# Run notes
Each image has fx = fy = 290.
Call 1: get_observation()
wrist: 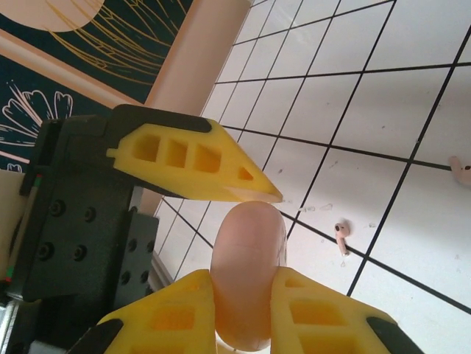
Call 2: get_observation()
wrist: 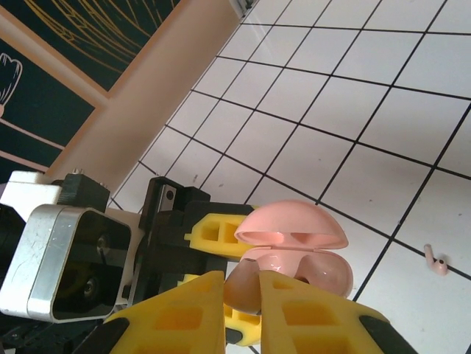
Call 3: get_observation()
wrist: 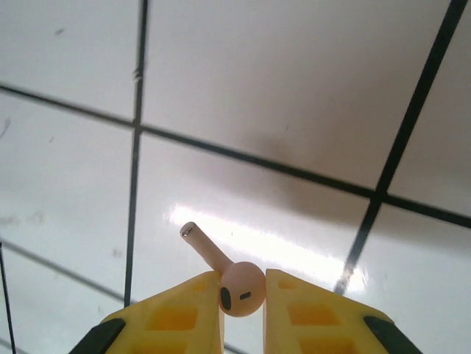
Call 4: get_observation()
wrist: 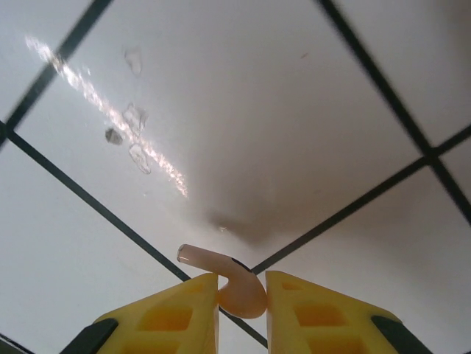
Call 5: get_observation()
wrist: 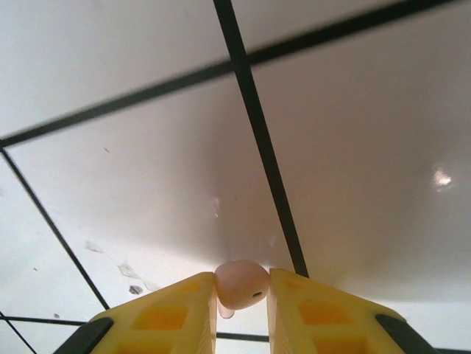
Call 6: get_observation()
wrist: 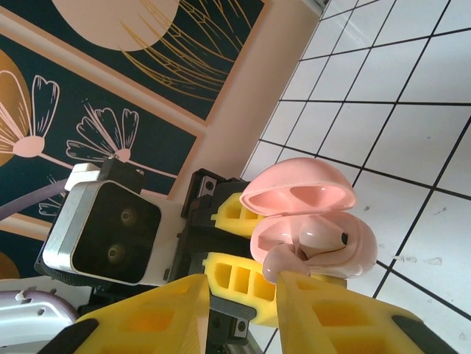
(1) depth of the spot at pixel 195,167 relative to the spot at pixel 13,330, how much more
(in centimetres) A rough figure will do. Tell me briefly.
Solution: 45 cm more distance.
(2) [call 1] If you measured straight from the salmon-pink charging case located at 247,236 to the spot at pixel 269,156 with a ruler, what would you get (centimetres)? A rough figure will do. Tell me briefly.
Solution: Best guess: 36 cm.
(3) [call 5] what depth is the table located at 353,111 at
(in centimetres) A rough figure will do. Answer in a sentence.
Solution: I'd say 7 cm.
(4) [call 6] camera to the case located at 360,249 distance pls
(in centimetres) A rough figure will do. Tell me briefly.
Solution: Around 10 cm.
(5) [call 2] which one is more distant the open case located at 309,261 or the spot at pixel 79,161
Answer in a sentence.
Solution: I'd go with the spot at pixel 79,161.
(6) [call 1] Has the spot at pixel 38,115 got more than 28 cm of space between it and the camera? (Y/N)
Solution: Y
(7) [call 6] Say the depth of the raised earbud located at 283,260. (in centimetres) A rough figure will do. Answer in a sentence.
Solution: I'd say 10 cm.
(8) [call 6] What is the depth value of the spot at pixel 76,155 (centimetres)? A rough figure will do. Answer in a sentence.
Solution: I'd estimate 60 cm.
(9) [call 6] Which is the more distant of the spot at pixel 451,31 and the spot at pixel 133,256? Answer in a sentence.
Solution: It's the spot at pixel 451,31.
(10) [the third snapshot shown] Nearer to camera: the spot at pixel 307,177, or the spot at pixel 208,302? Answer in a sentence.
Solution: It looks like the spot at pixel 208,302 is nearer.
